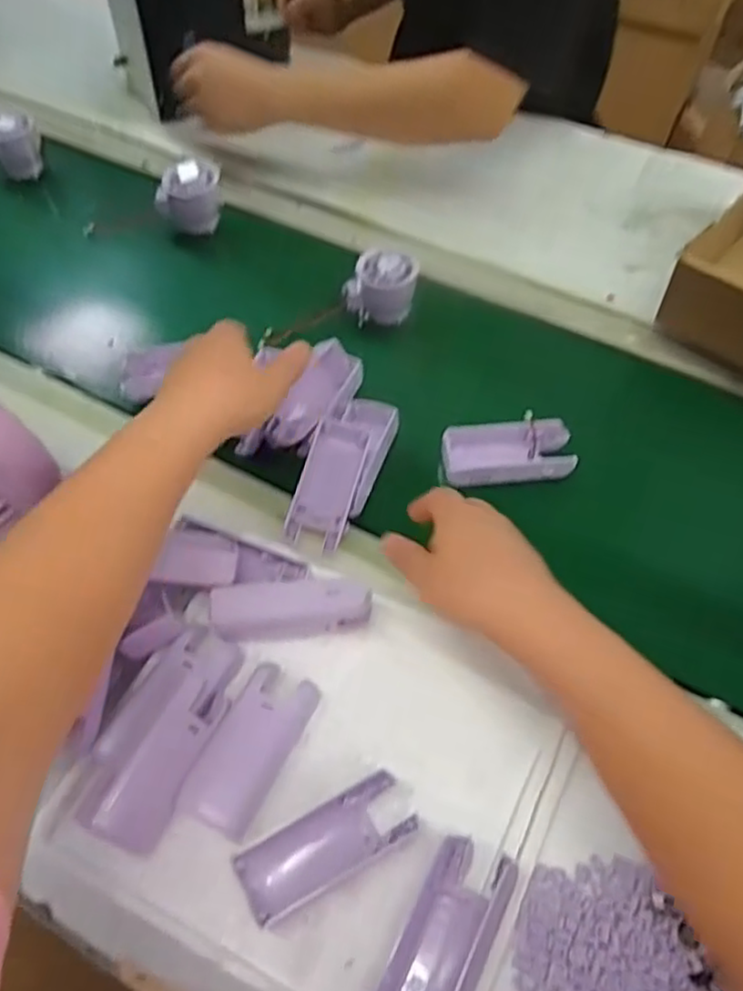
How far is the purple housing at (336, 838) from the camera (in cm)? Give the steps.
Edge pixels: (245, 895), (404, 800)
Actual size ≈ 11.2 cm
Apparent size = √((404 − 245)² + (895 − 800)²) = 185 px
Focal length ≈ 680 px
Depth = focal length × actual size ÷ apparent size = 680 × 11.2 ÷ 185 = 41.2 cm
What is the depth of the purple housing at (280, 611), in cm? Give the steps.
Edge pixels: (207, 616), (371, 599)
Actual size ≈ 11.4 cm
Apparent size = √((371 − 207)² + (616 − 599)²) = 165 px
Depth = focal length × actual size ÷ apparent size = 680 × 11.4 ÷ 165 = 47.0 cm
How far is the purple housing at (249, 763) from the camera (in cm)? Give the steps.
Edge pixels: (306, 680), (218, 832)
Actual size ≈ 11.2 cm
Apparent size = √((306 − 218)² + (832 − 680)²) = 176 px
Depth = focal length × actual size ÷ apparent size = 680 × 11.2 ÷ 176 = 43.3 cm
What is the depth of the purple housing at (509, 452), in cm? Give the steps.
Edge pixels: (441, 468), (576, 456)
Actual size ≈ 11.7 cm
Apparent size = √((576 − 441)² + (468 − 456)²) = 136 px
Depth = focal length × actual size ÷ apparent size = 680 × 11.7 ÷ 136 = 58.5 cm
